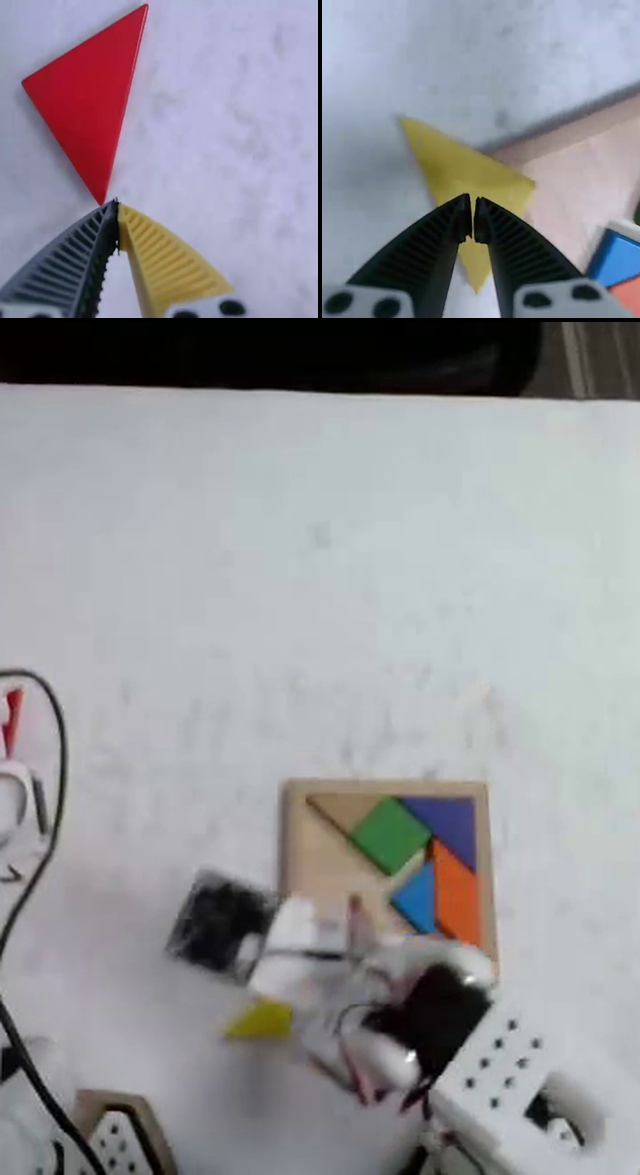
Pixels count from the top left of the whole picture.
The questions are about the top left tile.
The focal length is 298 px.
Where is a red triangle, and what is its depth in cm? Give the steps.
Position in the image: (87, 99)
Edge pixels: (22, 81), (127, 105)
Size in pixels = √((127 − 22)² + (105 − 81)²) = 108 px
Actual size ≈ 5.0 cm
Depth = focal length × actual size ÷ size in pixels = 298 × 5.0 ÷ 108 = 13.8 cm
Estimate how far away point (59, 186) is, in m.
0.145
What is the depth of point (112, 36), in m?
0.136
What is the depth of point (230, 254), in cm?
14.3
